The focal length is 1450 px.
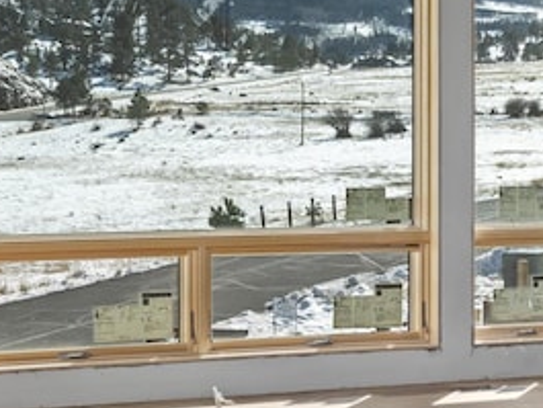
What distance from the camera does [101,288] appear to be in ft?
20.8

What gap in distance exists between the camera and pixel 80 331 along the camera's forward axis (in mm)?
6304

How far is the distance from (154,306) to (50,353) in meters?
0.52

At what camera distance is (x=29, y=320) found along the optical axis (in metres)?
6.20

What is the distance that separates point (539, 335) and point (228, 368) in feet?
5.53

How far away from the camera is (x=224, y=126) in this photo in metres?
6.63

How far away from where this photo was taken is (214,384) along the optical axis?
21.0ft

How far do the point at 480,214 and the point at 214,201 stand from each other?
1354 millimetres

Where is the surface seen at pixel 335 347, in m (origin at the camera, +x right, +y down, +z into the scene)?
(0.29, 0.66, 6.73)

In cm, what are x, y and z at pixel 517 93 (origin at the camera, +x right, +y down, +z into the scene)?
(120, -54, 719)

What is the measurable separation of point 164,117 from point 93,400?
4.26 ft

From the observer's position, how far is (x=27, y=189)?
6.23 metres

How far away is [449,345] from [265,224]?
1058 millimetres

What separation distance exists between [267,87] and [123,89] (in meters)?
0.70

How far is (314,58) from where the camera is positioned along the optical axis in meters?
6.82

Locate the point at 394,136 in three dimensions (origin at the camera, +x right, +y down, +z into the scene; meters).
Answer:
(0.58, -0.32, 6.95)

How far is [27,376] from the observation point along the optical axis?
20.0 feet

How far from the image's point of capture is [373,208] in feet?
22.6
